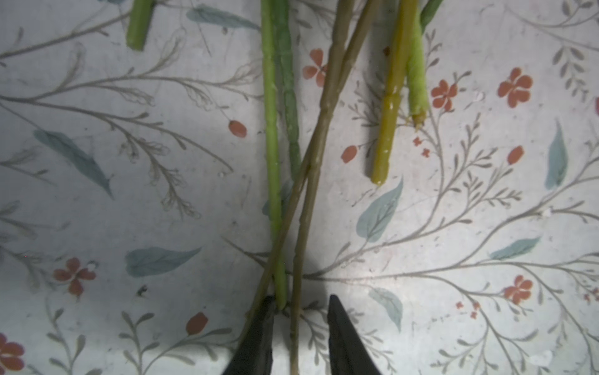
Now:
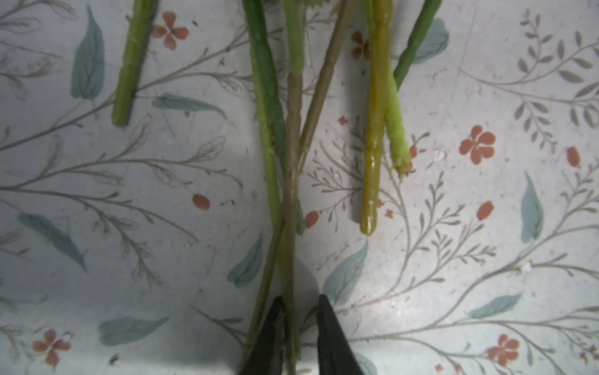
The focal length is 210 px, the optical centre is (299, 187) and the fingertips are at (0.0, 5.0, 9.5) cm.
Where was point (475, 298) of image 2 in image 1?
[498, 240]
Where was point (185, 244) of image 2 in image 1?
[219, 173]
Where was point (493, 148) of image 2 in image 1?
[529, 92]
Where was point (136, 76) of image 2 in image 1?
out of view
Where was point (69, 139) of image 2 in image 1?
[93, 49]
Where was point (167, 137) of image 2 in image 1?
[203, 55]
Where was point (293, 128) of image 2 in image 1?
[336, 57]
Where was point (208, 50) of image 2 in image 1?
out of view
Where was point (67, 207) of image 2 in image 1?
[91, 126]
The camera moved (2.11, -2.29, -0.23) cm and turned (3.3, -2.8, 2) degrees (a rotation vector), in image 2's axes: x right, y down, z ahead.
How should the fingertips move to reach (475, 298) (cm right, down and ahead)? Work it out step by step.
Match in image 1: (498, 240)
Lens distortion: small
With the camera's turn undone = (498, 240) rotated by (-3.3, 2.8, -2) degrees = (524, 248)
Disparity in y = 248 − 298 = -50 px
Pixels from centre = 248 − 187 = 61 px
Depth = (focal length × move down − pixels from centre × move ahead) / disparity = (210 × (-2.29) − 61 × (-0.23)) / (-50) = (-480.9 − (-14.03)) / (-50) = -466.87 / (-50) = 9.3 cm
Right of the camera ≈ 7.9 cm
Down from the camera ≈ 4.6 cm
From the fingertips = (right, down, depth) − fingertips = (7.9, 4.6, 9.3) − (0.0, 5.0, 9.5) = (7.9, -0.4, -0.2) cm
Would the fingertips close on that exact spot? no
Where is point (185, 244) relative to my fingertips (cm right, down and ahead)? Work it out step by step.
Match in image 1: (219, 173)
Lens distortion: small, but non-square pixels can throw off triangulation
Estimated depth ≈ 9.3 cm
Right of the camera = (x − centre x) × depth / focal length = (185 − 299) × 9.3 / 210 = -5.0 cm
Down from the camera = (y − centre y) × depth / focal length = (244 − 187) × 9.3 / 210 = 2.5 cm
From the fingertips = (right, down, depth) − fingertips = (-5.0, 2.5, 9.3) − (0.0, 5.0, 9.5) = (-5.0, -2.5, -0.2) cm
Would the fingertips close on that exact spot? no
